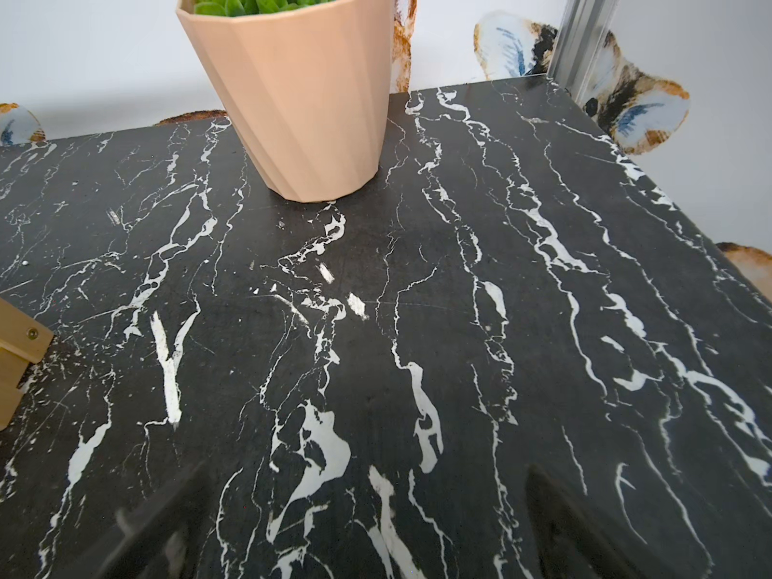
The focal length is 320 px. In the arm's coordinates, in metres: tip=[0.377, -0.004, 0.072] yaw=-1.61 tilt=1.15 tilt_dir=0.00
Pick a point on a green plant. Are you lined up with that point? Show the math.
Green plant: pixel (299, 101)
Where the gripper would land if lowered straight down: (382, 510)
Error right in the picture: about -0.041 m
Error up in the picture: about 0.188 m
Picture right, in the arm's axes = (cos(yaw), sin(yaw)) = (cos(-1.61), sin(-1.61)) = (-0.039, -0.999)
Picture up, in the arm's axes = (-sin(yaw), cos(yaw)) = (0.999, -0.039)
Move = error right * picture right + error up * picture up = -0.041 * (-0.039, -0.999) + 0.188 * (0.999, -0.039) = (0.189, 0.034) m
New position = tip + move = (0.377, -0.004) + (0.189, 0.034) = (0.566, 0.030) m
Length of the move = sqrt(0.189^2 + 0.034^2) = 0.192 m
Lined up (within 0.02 m)? 0.192 >= 0.02, so no
